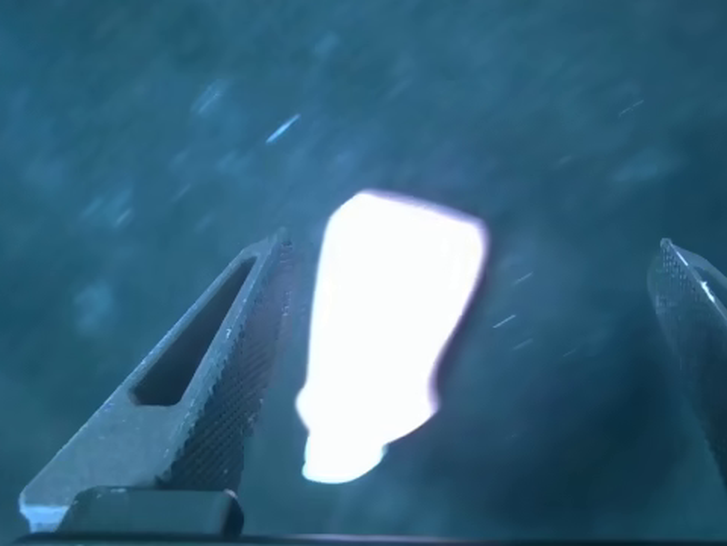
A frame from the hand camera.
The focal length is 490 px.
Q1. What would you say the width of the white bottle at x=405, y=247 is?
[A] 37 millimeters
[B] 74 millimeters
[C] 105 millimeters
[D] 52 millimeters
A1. [D] 52 millimeters

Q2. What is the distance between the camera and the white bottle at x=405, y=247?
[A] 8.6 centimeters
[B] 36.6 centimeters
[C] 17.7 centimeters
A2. [C] 17.7 centimeters

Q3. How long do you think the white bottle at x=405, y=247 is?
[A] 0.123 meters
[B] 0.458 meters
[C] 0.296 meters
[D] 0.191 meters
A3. [A] 0.123 meters

